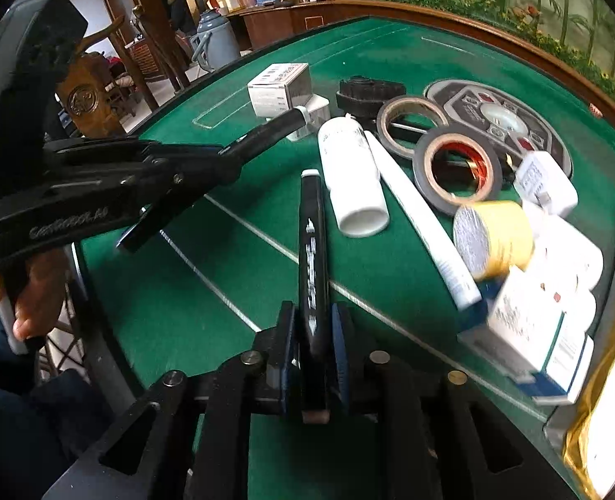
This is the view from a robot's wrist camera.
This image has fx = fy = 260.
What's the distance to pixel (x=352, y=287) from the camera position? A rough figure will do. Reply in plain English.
The depth is 0.13 m.

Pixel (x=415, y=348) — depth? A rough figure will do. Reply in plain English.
0.11 m from the camera.

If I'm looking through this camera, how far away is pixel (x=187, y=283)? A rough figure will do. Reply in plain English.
It's 0.15 m away.

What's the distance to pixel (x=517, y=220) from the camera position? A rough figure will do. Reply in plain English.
It's roughly 0.09 m from the lens.

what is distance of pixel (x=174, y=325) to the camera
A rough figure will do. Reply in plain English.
The depth is 0.14 m.

